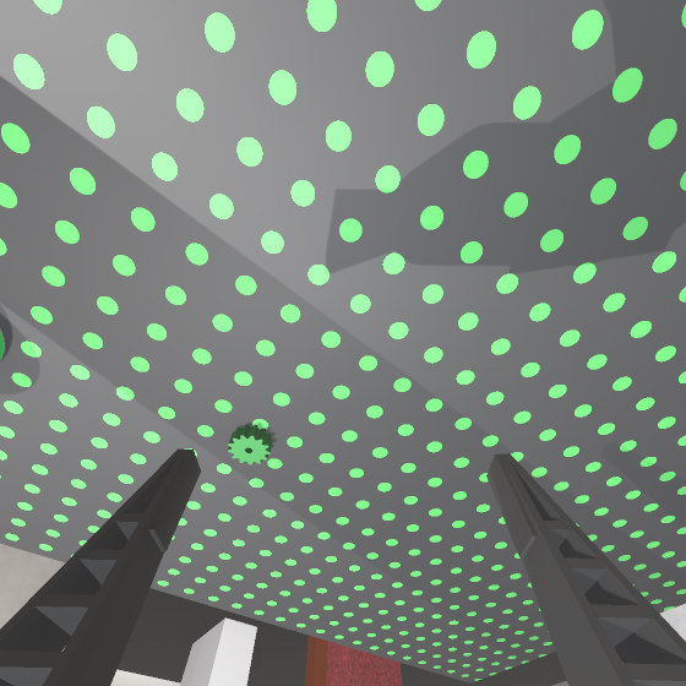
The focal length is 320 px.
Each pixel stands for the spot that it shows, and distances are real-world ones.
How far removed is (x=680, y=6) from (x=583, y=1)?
0.049 metres

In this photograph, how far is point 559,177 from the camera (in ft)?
0.650

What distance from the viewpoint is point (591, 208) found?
0.207m

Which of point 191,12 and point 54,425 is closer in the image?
point 191,12

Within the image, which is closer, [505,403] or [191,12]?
[191,12]

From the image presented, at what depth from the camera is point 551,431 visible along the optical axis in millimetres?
304

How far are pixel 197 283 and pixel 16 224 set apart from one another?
116 millimetres

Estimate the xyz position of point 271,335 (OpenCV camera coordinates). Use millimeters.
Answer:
(-56, -6, 253)

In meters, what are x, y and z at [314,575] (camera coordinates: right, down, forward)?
(-0.038, 0.310, 0.435)

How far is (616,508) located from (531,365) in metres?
0.245

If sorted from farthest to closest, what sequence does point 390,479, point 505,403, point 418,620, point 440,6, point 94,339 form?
point 418,620, point 390,479, point 505,403, point 94,339, point 440,6

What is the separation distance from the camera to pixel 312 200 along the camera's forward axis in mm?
205

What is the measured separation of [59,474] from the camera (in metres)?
0.334

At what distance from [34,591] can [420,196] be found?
133.5 cm

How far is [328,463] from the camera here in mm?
326

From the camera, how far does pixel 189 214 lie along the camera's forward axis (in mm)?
209

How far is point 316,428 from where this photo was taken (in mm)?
302

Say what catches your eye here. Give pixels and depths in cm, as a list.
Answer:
- gear (250, 444): 29.2 cm
